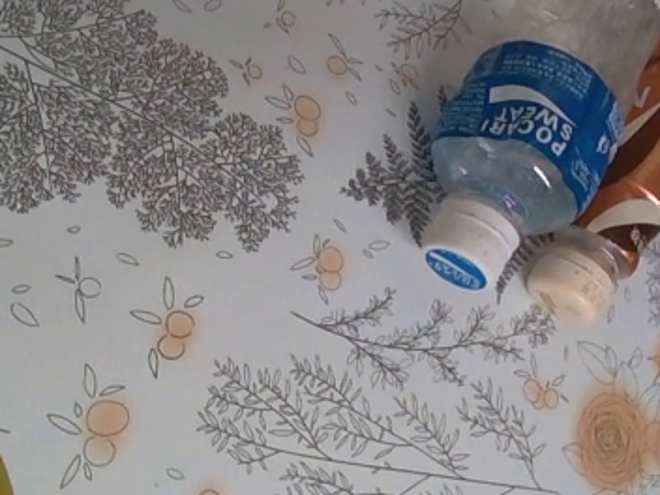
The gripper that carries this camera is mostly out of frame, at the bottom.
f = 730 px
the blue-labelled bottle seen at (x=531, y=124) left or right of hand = right
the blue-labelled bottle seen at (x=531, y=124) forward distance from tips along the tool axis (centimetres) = 17.6
